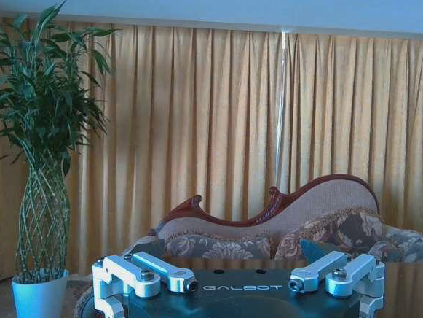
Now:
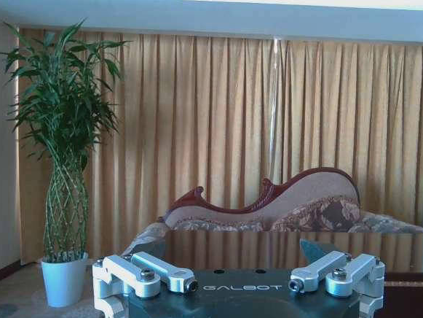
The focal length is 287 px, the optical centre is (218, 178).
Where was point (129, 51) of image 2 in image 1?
[122, 44]
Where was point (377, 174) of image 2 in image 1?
[395, 182]
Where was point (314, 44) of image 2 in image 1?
[325, 38]
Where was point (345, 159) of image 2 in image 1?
[360, 165]
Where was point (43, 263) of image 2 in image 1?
[14, 284]
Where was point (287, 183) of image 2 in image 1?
[297, 192]
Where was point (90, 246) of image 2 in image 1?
[73, 261]
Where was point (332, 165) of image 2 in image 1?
[345, 171]
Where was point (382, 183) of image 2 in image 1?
[401, 192]
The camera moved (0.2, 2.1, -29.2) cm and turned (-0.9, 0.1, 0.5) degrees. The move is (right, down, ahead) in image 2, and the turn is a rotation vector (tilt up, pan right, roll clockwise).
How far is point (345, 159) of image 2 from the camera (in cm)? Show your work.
Match in image 1: (360, 165)
Lens distortion: small
Corrected for the turn = (360, 165) rotated by (0.9, -0.1, -0.5) degrees = (359, 159)
Disparity in x = 359 - 345 = 14 px
Pixels from centre = 359 - 218 = 141 px
Depth = (focal length * move right - pixels from centre * move ahead) / disparity = (287 * 0.2 - 141 * (-29.2)) / 14 = (57.4 - (-4117.2)) / 14 = 4174.6 / 14 = 298.2 cm
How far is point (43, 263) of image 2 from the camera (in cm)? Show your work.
Match in image 1: (14, 284)
Lens distortion: small
Corrected for the turn = (14, 284) rotated by (0.9, -0.1, -0.5) degrees = (15, 281)
Disparity in x = 15 - 43 = -28 px
Pixels from centre = 15 - 218 = -203 px
Depth = (focal length * move right - pixels from centre * move ahead) / disparity = (287 * 0.2 - (-203) * (-29.2)) / (-28) = (57.4 - 5927.6) / (-28) = -5870.2 / (-28) = 209.7 cm
